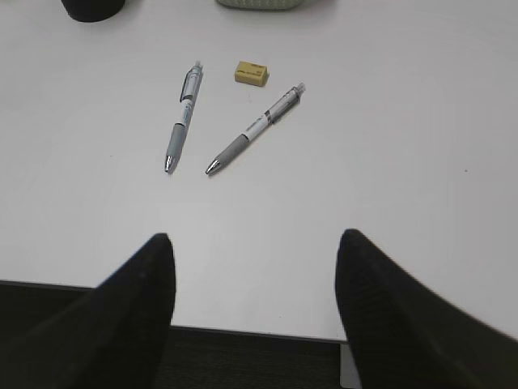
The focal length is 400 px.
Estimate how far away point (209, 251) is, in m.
0.343
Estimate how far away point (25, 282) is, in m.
0.337
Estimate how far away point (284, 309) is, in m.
0.316
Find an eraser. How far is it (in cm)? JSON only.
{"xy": [248, 73], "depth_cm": 43.4}
